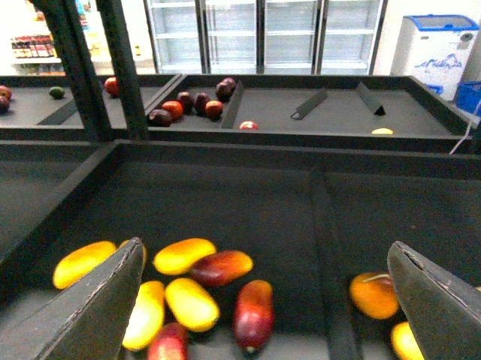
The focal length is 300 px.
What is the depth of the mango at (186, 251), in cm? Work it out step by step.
True size: about 11.3 cm
Edge pixels: (158, 271), (206, 239)
Apparent size = sqrt((206 - 158)^2 + (271 - 239)^2) = 58 px
Distance = focal length * true size / apparent size = 300 * 11.3 / 58 = 58.4 cm
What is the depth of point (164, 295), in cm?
51.5
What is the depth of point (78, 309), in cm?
6.7
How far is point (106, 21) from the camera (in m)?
0.78
